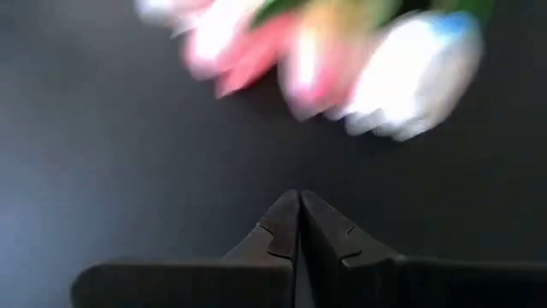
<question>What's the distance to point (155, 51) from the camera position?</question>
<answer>It's roughly 0.140m from the lens.</answer>
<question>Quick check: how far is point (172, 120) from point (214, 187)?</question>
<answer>About 0.040m.</answer>
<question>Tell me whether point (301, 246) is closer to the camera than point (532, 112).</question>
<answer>Yes</answer>
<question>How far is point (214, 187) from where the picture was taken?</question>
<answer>Depth: 0.131m.</answer>
